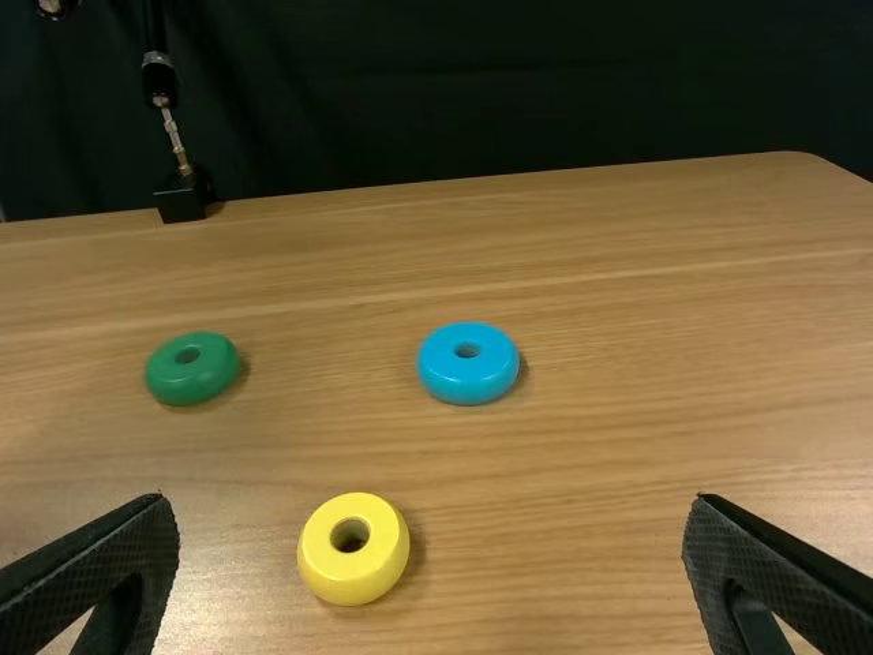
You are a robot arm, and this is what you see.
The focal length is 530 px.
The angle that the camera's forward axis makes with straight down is 53°.
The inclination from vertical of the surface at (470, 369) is 85°.
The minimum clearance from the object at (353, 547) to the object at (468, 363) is 82mm.
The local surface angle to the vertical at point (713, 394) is 90°.
